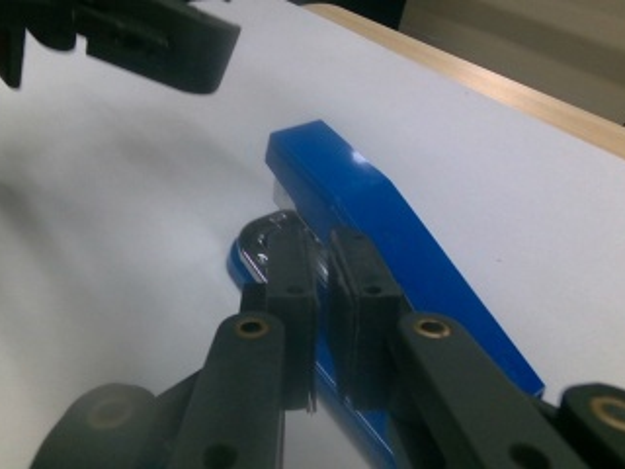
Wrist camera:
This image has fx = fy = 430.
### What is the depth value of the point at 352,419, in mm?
About 135 mm

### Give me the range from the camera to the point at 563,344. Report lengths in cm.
About 16.8 cm

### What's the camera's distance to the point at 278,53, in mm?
About 351 mm

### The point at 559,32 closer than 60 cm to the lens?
No

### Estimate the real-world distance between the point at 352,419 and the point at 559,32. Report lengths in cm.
About 137.9 cm

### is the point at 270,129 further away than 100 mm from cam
Yes

